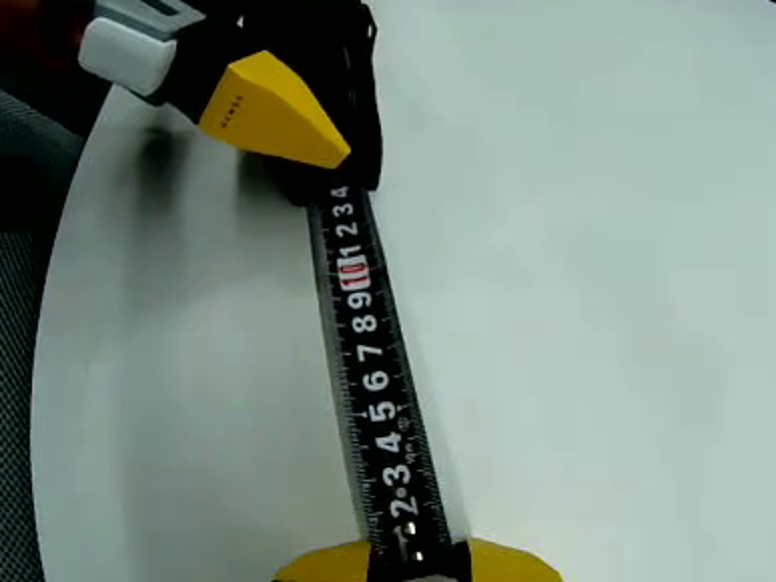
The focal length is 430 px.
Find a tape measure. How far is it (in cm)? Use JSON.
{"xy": [381, 426], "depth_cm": 11.6}
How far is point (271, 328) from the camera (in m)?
0.151
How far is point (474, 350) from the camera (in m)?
0.147
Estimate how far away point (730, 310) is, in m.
0.152
